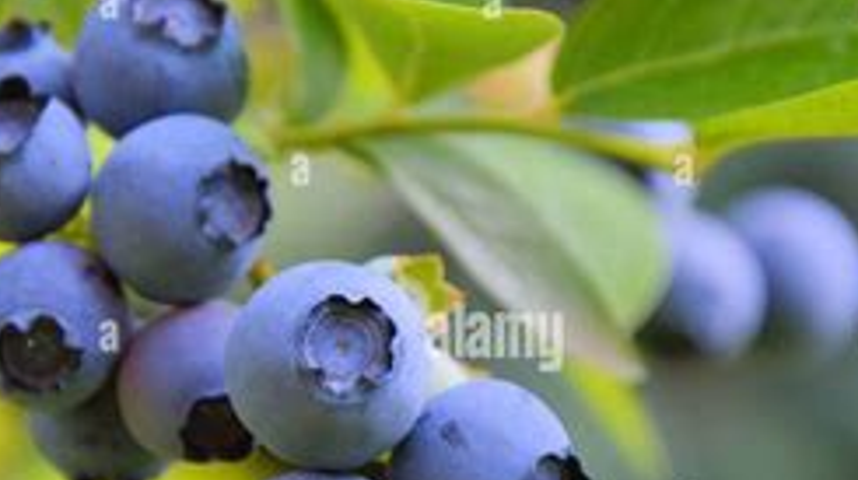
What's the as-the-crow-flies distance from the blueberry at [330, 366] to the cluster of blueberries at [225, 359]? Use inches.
0.5 inches.
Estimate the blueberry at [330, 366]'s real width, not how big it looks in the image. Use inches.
0.6 inches.
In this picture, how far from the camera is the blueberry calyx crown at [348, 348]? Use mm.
268 millimeters.
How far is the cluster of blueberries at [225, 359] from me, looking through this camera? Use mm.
275 millimeters.
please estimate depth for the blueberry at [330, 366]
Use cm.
26.6 centimeters.
